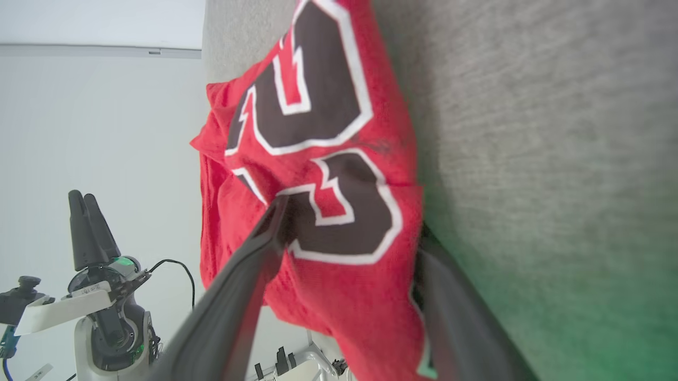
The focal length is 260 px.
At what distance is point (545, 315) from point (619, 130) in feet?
0.16

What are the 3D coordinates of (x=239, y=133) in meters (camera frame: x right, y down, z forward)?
(-0.047, -0.025, 0.124)

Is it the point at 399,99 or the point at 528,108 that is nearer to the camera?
the point at 528,108

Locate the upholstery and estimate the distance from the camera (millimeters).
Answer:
(529, 133), 56 millimeters

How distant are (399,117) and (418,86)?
0.41 inches

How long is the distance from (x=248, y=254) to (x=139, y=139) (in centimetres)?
104.5

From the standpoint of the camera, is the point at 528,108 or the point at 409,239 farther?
the point at 409,239

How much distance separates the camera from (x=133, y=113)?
0.87m

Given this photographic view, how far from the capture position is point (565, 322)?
0.201 ft

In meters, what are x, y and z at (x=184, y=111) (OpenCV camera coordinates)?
(-0.566, -0.274, 0.945)

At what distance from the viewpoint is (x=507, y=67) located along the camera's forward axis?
0.06m

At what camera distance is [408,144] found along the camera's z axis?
0.08 metres

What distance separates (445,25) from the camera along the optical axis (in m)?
0.06

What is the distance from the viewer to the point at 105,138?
0.83 m

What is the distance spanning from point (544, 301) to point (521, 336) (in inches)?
0.62

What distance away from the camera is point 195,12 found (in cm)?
69.8

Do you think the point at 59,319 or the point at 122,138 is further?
the point at 122,138

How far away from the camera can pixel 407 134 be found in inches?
2.99
